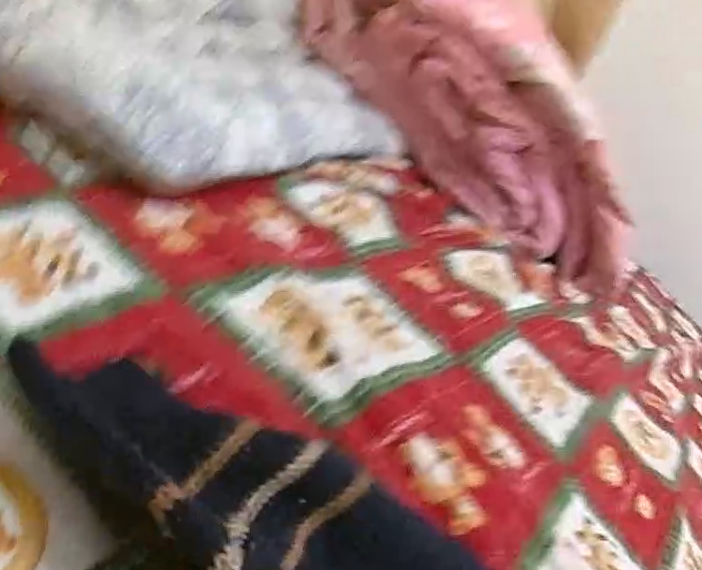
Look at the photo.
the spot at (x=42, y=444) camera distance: 15.6 cm
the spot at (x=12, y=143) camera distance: 29.7 cm
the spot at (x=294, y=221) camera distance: 38.7 cm
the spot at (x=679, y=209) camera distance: 163.9 cm
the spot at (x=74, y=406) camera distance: 15.0 cm
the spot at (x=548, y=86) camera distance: 57.2 cm
